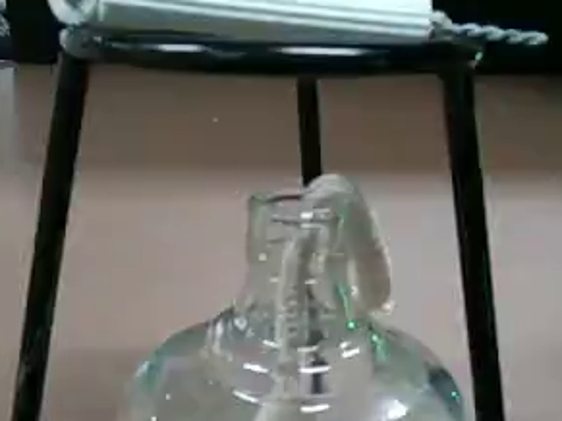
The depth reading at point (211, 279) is 36.7 cm.
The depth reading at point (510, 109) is 94.3 cm.
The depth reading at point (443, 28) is 12.2 cm.
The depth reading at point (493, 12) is 127.9 cm.
